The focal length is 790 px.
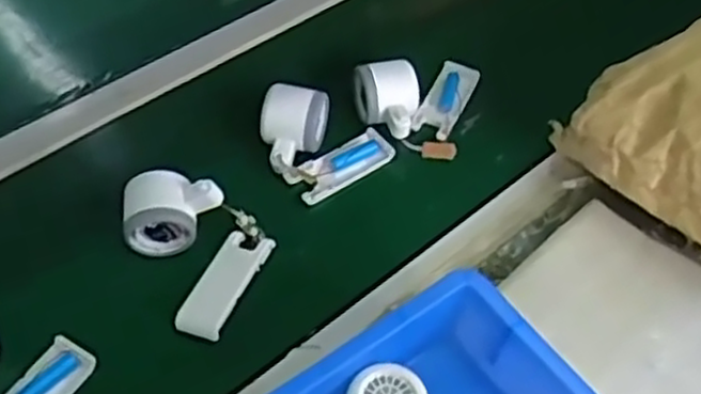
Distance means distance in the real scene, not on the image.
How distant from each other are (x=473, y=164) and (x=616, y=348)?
22.2 centimetres

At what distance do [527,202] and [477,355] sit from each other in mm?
178

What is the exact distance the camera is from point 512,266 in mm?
690

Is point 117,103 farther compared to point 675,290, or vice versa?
point 117,103

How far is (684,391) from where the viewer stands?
62.1 cm

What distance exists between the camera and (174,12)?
0.890 meters

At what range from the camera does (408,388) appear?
558 mm

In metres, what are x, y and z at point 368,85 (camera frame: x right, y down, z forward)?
(0.017, -0.106, 0.758)

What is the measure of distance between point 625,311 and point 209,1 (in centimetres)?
55.4

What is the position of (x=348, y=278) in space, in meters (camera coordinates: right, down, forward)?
(-0.001, 0.074, 0.728)

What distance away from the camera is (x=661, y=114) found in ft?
2.076

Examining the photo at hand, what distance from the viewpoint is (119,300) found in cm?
83.2

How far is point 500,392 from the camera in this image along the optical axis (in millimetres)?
613

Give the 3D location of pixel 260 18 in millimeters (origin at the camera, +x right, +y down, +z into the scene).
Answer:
(-100, -198, 881)

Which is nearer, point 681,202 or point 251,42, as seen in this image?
point 681,202

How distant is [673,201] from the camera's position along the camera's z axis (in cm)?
66.3

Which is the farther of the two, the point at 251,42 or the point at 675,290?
the point at 251,42

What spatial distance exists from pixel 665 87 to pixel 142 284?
53.6 centimetres

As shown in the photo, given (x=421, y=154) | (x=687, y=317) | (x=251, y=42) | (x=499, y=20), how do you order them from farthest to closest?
(x=499, y=20)
(x=251, y=42)
(x=421, y=154)
(x=687, y=317)

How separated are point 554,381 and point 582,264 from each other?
14.1cm

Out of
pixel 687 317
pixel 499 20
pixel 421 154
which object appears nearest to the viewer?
pixel 687 317

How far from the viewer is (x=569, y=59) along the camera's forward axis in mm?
861

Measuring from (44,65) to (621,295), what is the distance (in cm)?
62.3
